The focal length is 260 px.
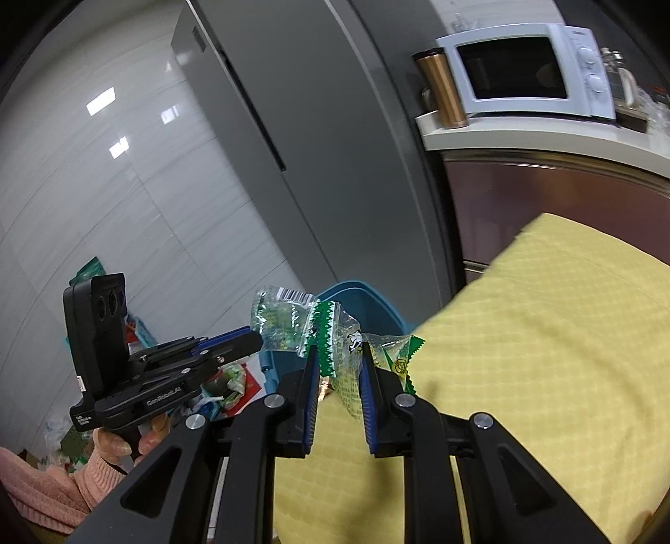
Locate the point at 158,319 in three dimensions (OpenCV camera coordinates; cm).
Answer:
(-88.5, 15.1, 105.4)

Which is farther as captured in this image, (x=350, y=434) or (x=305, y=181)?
(x=305, y=181)

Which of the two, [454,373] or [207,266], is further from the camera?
[207,266]

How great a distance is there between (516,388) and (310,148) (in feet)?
2.435

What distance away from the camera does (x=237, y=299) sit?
4.306ft

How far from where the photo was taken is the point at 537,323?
6.58 inches

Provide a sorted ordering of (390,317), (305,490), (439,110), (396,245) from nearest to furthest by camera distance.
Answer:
(305,490)
(390,317)
(439,110)
(396,245)

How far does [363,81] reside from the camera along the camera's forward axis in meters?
0.403

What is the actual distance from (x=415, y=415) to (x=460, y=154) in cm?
58.3

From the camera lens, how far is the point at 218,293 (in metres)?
1.238

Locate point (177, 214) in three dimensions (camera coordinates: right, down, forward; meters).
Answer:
(-0.746, -0.353, 1.009)

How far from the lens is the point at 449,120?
45.8cm

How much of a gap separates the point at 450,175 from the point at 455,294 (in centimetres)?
41.0

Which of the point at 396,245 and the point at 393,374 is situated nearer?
the point at 393,374

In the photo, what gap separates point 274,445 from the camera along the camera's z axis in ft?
0.220

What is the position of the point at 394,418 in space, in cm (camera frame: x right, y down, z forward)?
(1.9, 4.3, 7.6)

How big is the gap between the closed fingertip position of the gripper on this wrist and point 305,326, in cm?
6.8

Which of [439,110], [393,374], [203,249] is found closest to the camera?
[393,374]

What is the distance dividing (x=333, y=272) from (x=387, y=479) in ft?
3.318

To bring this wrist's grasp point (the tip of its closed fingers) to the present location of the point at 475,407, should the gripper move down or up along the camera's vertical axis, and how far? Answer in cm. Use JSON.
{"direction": "down", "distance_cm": 4.7}

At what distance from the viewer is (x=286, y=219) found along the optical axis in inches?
43.19

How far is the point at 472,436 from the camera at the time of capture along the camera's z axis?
0.062 meters

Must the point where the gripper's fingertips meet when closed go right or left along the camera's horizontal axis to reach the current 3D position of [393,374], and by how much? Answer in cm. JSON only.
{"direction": "right", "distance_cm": 2.2}

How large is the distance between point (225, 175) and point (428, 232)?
101.3 centimetres

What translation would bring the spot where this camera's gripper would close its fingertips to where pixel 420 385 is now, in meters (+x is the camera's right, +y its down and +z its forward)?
(0.064, 0.038, 0.054)

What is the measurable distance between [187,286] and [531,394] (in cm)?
132.6

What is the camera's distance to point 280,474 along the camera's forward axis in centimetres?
16.5
